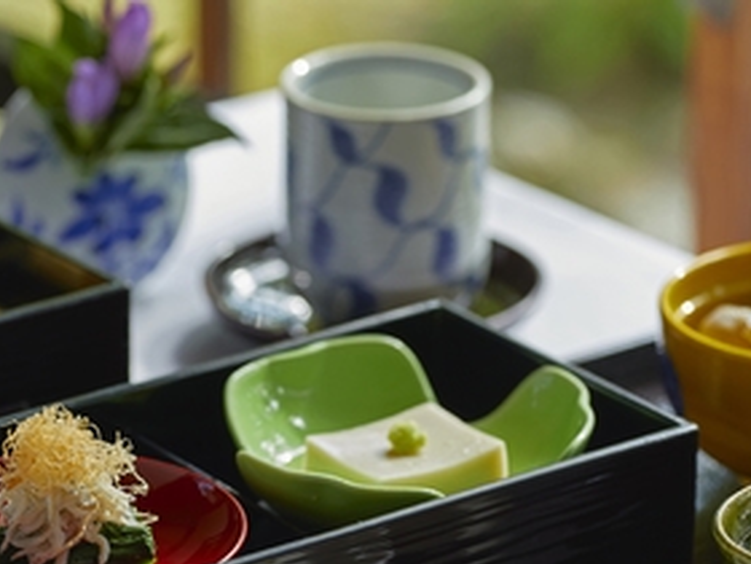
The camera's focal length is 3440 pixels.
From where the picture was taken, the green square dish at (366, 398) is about 998 mm away.
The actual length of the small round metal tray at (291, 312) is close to 113 mm.
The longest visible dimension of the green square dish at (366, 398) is 104 mm.
